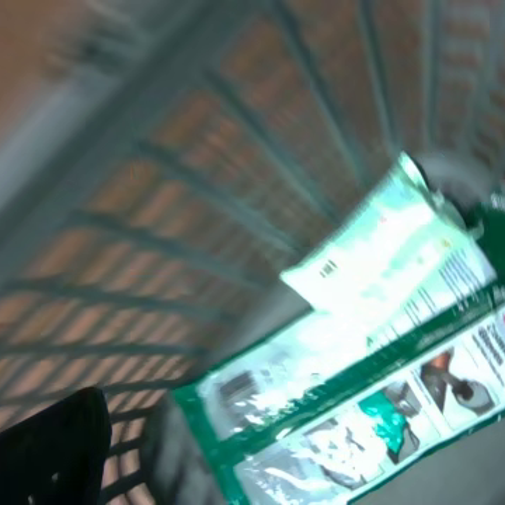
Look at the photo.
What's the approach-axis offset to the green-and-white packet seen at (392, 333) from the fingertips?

0.201 m from the fingertips.

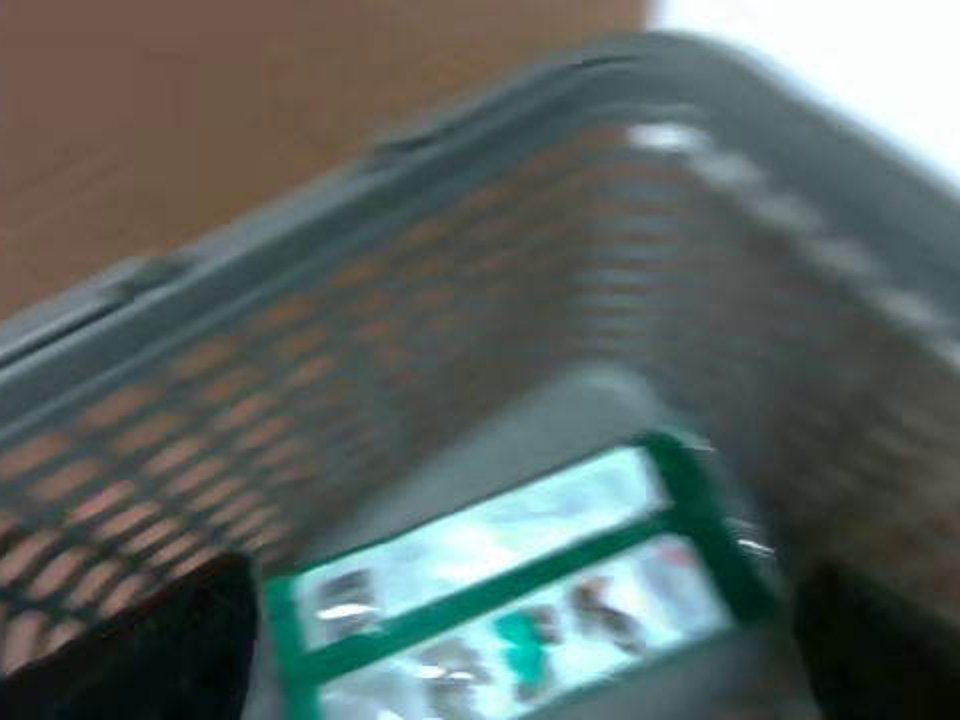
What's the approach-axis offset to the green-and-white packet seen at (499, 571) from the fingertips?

0.240 m from the fingertips.

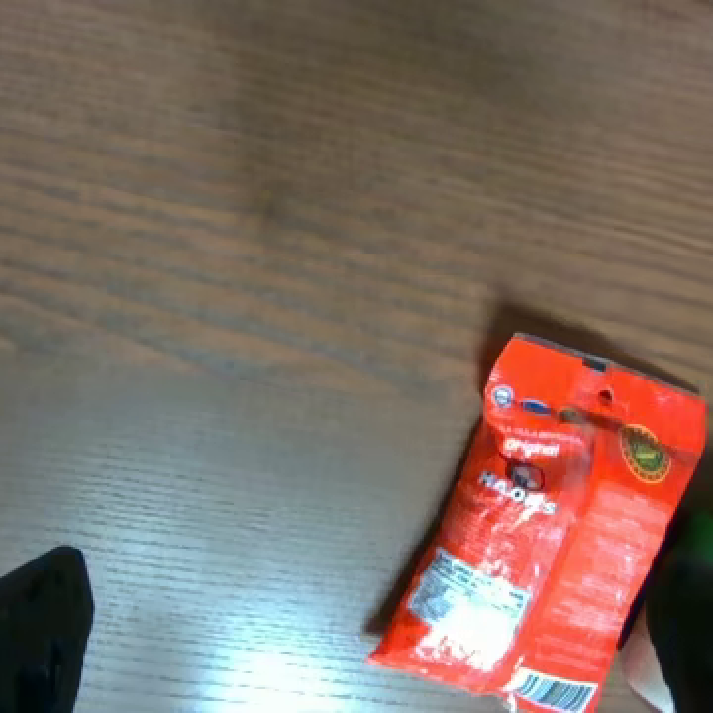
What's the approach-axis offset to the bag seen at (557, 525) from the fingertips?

0.138 m from the fingertips.

